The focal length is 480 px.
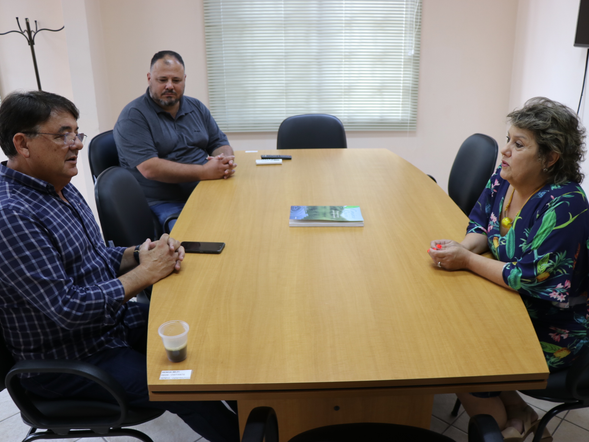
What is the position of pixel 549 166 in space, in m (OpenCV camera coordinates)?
(0.81, -0.17, 1.50)

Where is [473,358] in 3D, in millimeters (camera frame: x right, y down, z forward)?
(423, 326, 1120)

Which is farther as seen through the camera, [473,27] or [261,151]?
[473,27]

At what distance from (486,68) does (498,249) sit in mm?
3433

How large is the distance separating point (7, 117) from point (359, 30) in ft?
11.8

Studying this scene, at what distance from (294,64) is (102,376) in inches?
147

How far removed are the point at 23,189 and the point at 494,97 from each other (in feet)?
14.0

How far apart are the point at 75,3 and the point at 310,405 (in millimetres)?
3734

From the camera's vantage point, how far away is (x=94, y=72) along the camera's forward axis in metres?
4.01

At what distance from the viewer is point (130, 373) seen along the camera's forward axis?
4.73 feet

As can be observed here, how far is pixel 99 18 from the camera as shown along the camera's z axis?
424cm

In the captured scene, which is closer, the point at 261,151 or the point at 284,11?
the point at 261,151

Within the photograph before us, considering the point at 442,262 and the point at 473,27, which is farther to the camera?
the point at 473,27

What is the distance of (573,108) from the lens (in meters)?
3.35

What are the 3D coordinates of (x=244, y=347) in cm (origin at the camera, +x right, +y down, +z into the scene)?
(-12, 31, 118)

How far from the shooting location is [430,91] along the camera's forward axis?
4543mm

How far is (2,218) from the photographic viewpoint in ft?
4.29

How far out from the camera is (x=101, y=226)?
6.24ft

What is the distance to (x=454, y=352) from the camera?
1144 millimetres

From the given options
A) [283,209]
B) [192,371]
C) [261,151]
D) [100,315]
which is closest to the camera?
[192,371]

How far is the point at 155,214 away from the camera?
111 inches

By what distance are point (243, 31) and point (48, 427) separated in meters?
3.78

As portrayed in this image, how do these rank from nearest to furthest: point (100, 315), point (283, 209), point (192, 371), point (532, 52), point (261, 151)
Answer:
1. point (192, 371)
2. point (100, 315)
3. point (283, 209)
4. point (261, 151)
5. point (532, 52)
